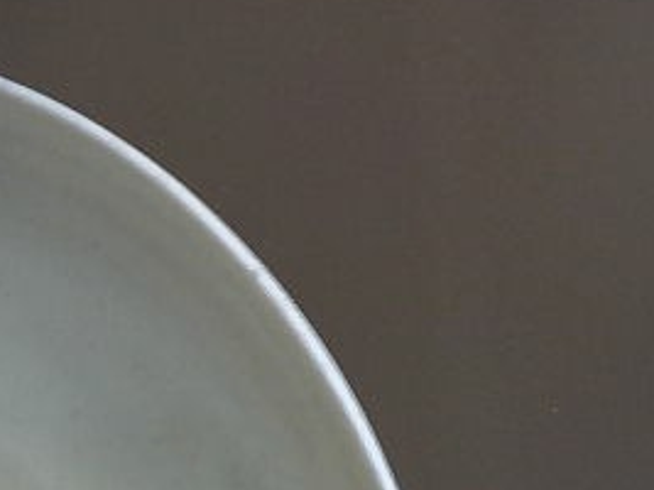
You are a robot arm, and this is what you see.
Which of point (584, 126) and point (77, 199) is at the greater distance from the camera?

point (584, 126)

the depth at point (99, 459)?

about 20.4 cm

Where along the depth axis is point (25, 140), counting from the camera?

about 19.5 cm

